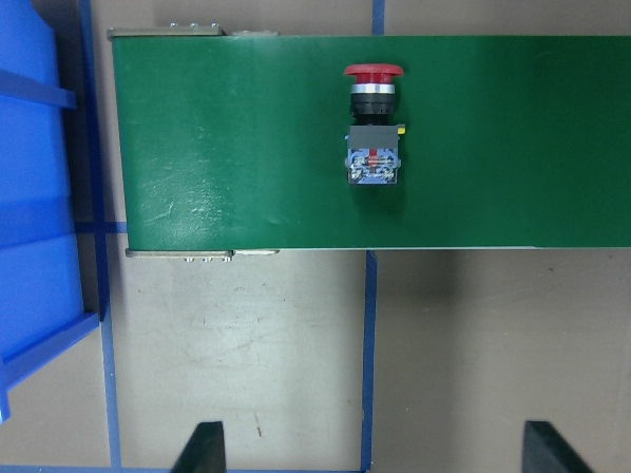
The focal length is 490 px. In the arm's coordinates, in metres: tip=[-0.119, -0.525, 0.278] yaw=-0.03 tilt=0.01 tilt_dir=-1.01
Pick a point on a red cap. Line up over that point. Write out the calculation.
Red cap: pixel (369, 73)
Going straight down, the gripper lands at: (354, 280)
Offset right in the image ~ 0.010 m
Offset up in the image ~ 0.159 m
Image right, in the arm's axes = (cos(yaw), sin(yaw)) = (cos(-0.03), sin(-0.03)) = (1.000, -0.030)
Image up, in the arm's axes = (-sin(yaw), cos(yaw)) = (0.030, 1.000)
Move = offset right * image right + offset up * image up = 0.010 * (1.000, -0.030) + 0.159 * (0.030, 1.000) = (0.015, 0.159) m
New position = tip + move = (-0.119, -0.525) + (0.015, 0.159) = (-0.104, -0.366) m
Distance to move = sqrt(0.015**2 + 0.159**2) = 0.160 m
Lined up to begin with (within 0.02 m)? 0.160 >= 0.02, so no
